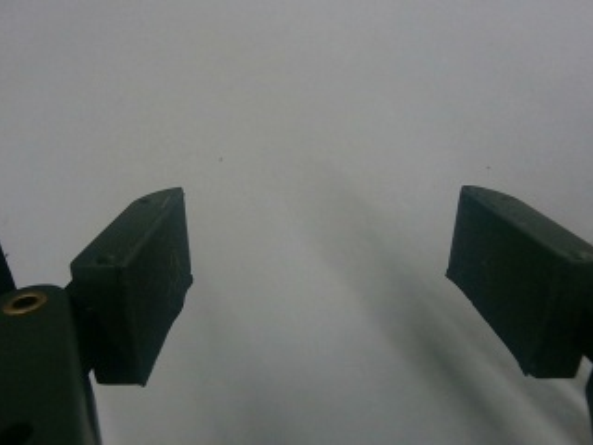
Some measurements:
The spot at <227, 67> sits 0.207 m from the camera.
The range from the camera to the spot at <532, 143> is 0.149 m.
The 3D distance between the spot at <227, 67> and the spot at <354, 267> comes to 0.126 m.
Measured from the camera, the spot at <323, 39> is 0.196 m away.
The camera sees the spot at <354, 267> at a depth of 0.149 m.
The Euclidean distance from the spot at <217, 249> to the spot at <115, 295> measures 0.098 m.
